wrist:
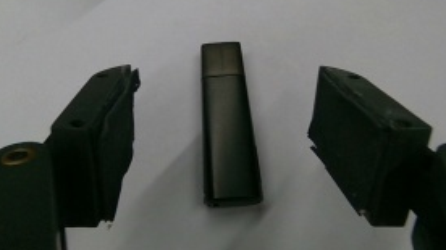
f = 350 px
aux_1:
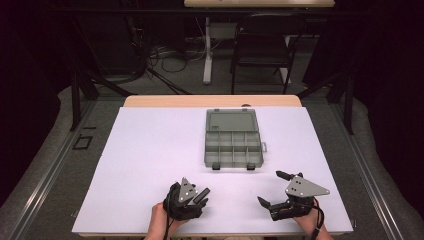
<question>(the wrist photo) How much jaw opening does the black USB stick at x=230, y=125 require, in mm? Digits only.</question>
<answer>17</answer>
